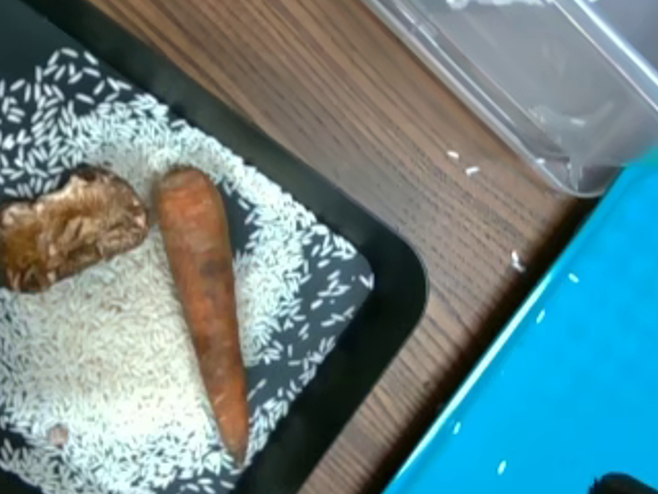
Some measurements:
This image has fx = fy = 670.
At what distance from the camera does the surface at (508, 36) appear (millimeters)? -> 306 millimeters
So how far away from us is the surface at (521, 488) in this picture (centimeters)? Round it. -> 33 centimeters
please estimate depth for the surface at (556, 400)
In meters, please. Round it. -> 0.33 meters
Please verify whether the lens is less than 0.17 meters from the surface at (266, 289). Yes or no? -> No
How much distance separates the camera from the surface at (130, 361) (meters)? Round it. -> 0.27 meters
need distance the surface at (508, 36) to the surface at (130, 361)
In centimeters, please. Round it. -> 22 centimeters
